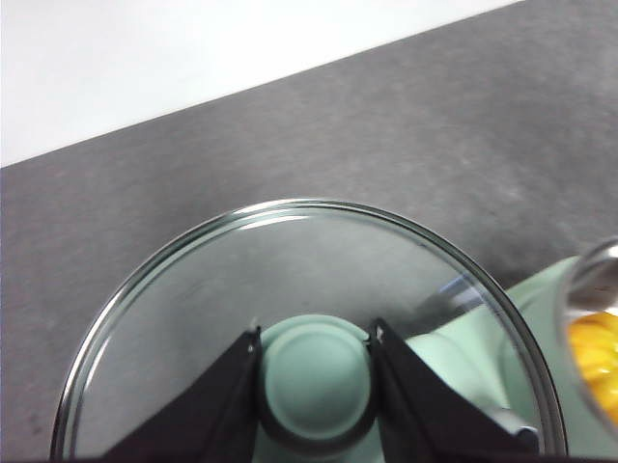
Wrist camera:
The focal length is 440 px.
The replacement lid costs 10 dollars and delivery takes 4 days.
Relative to the camera, is point (257,368) nearer than point (72,100)? (Y/N)

Y.

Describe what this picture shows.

A black gripper is at the green knob of a clear lid with a shiny rim, above a dark grey surface with pale green items and a shiny container with something yellow-orange in it.

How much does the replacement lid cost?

The replacement lid costs 10 dollars.

For this image, determine the depth of point (138,203).

455 mm from the camera.

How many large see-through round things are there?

There is one.

does point (478,309) sit closer to the lens than the spot at (594,352) does
(Y/N)

Y.

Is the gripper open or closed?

At least partly open

Verify: point (202,421) has smaller depth from the camera than point (137,340). (Y/N)

Y.

